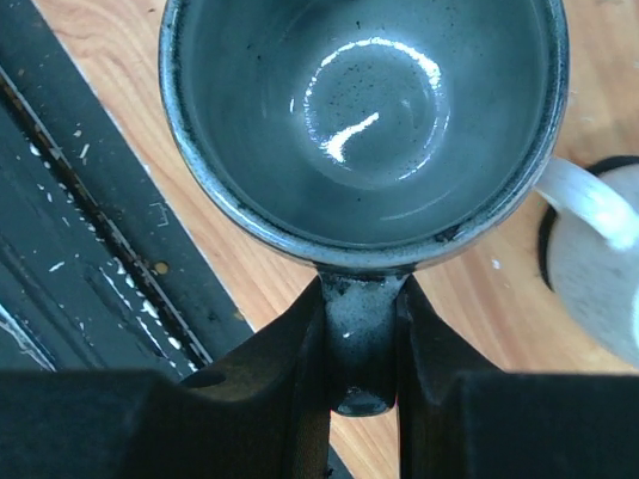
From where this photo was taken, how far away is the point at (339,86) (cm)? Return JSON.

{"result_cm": 12.4}

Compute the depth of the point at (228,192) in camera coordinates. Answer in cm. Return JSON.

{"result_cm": 10.5}

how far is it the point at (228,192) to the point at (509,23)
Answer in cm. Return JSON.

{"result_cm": 6.8}

